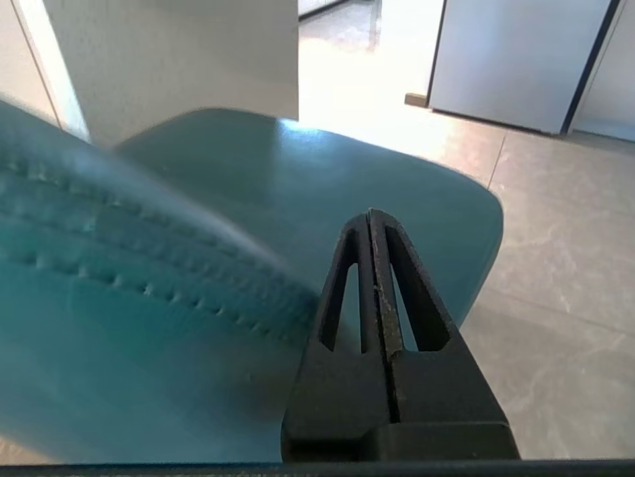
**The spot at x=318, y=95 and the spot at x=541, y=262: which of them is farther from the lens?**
spot at x=318, y=95

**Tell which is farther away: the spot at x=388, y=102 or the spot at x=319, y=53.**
spot at x=319, y=53

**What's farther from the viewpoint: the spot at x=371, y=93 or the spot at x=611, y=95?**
spot at x=371, y=93

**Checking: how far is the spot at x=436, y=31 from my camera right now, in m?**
1.96

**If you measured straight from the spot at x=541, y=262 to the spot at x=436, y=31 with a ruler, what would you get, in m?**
1.25

